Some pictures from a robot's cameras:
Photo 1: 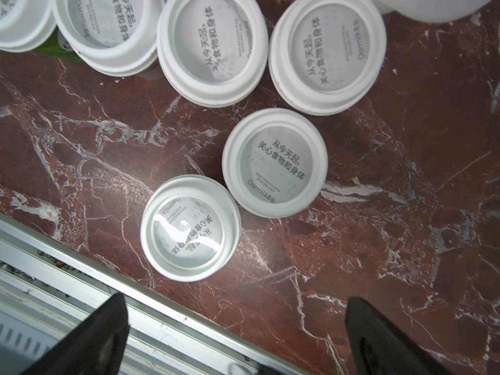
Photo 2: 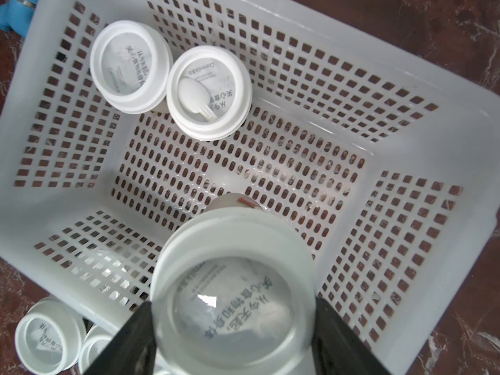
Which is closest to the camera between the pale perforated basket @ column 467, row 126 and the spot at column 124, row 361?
spot at column 124, row 361
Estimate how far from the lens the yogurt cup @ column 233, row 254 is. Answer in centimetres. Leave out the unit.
8.3
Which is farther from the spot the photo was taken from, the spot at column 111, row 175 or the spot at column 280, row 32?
spot at column 111, row 175
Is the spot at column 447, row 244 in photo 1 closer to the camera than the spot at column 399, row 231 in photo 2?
Nope.
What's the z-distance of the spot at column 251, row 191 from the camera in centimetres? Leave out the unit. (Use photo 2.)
26.6
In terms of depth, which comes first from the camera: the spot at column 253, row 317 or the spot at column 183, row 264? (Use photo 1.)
spot at column 183, row 264
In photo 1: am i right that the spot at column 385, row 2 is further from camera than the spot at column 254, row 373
Nope.
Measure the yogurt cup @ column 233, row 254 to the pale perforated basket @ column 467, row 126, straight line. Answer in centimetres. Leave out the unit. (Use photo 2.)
17.9
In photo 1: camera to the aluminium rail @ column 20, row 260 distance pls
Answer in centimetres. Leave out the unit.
23.5
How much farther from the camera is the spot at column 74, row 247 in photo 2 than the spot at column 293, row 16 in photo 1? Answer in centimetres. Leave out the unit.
8.1
